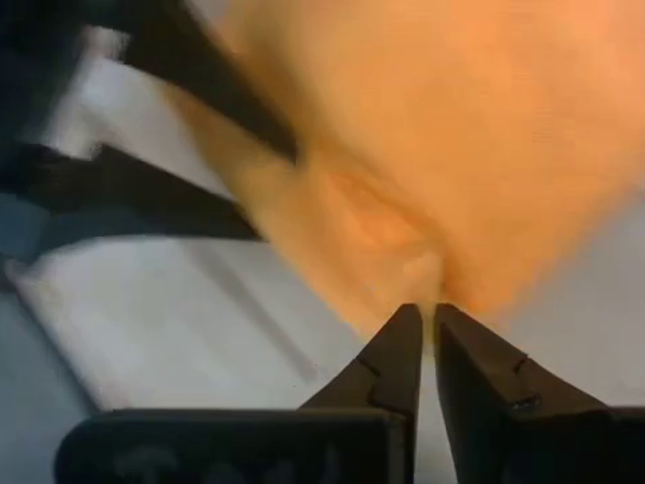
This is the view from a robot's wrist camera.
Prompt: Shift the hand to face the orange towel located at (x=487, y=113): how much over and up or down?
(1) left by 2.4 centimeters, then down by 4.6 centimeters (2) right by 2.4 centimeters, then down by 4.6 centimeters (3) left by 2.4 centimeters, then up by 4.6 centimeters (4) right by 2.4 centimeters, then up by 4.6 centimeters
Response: (4)

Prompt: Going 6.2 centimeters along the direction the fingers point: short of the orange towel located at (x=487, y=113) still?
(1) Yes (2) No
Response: (2)

